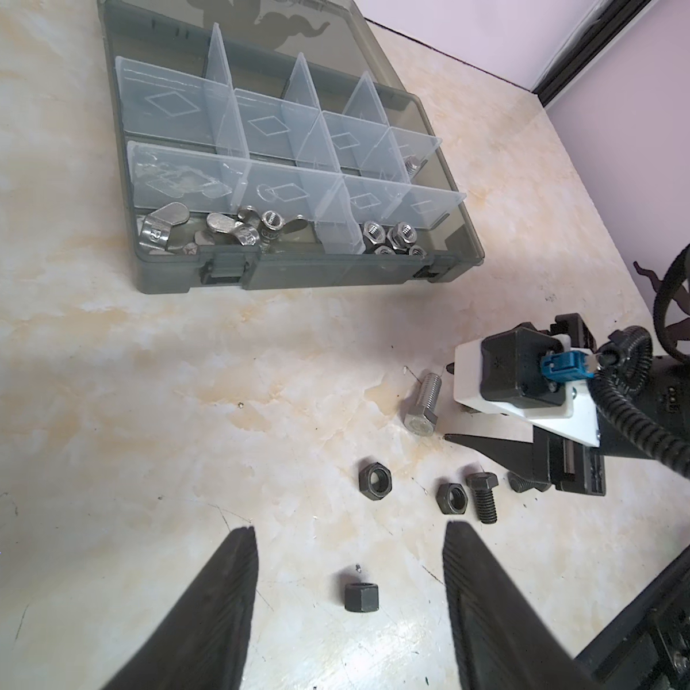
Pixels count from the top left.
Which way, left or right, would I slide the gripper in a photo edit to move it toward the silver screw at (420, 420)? right
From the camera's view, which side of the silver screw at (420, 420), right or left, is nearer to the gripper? left
